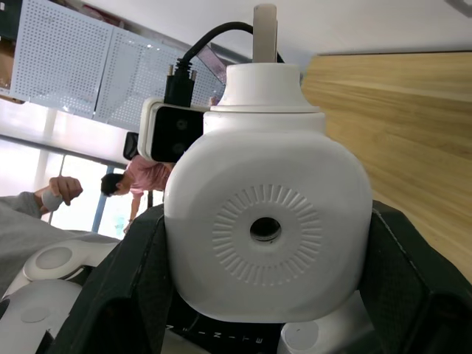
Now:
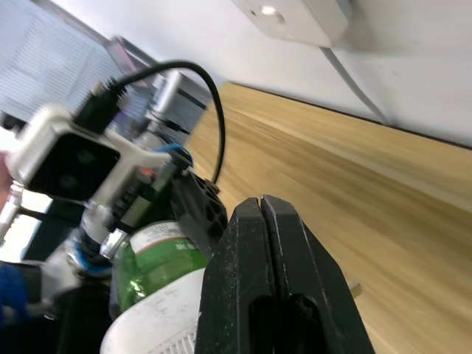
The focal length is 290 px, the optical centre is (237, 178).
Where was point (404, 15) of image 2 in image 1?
out of view
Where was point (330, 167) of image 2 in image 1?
[449, 116]
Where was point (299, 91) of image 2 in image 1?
[397, 42]
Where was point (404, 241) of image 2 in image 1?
out of view
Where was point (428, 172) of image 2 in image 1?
out of view
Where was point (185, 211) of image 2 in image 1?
moved
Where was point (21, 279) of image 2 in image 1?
hidden
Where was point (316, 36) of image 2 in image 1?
out of view
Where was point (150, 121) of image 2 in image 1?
hidden
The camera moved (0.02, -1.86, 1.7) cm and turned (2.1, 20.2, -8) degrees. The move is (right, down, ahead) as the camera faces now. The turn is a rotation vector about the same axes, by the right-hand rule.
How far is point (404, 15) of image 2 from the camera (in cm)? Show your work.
Same point in image 1: out of view, so can't triangulate
Estimated depth: about 18.8 cm
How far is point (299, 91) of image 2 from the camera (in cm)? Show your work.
Same point in image 1: (397, 42)
Lens distortion: small
With the camera's turn undone = (397, 42) rotated by (-2.1, -20.2, 8) degrees = (294, 84)
Disparity in y = 84 - 91 = -7 px, too small to triangulate
Estimated depth: about 46.5 cm
